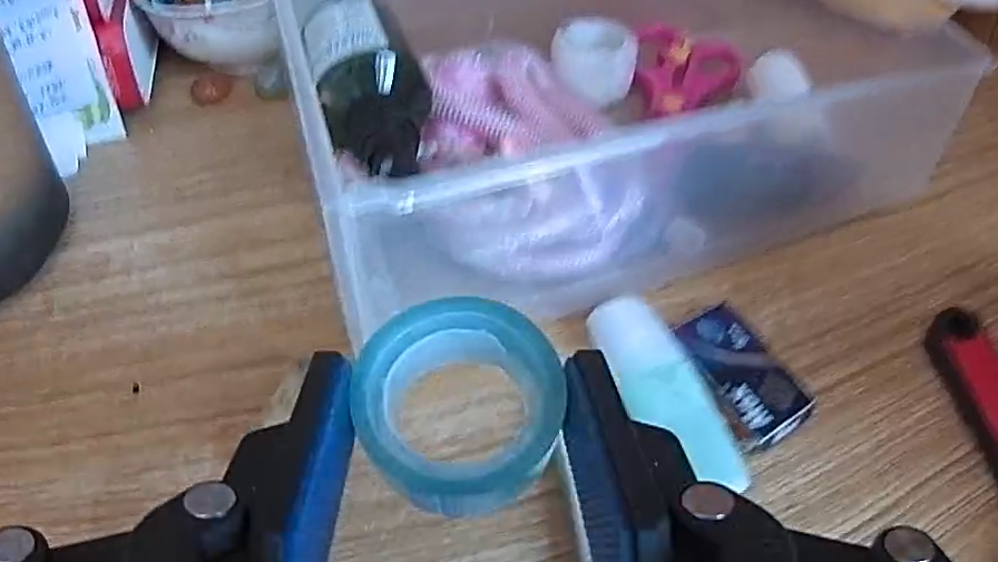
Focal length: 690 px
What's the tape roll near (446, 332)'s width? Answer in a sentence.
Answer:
The estimated width of the tape roll near (446, 332) is 0.038 meters.
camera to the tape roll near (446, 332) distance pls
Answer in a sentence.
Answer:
The range from the camera to the tape roll near (446, 332) is 0.125 meters.
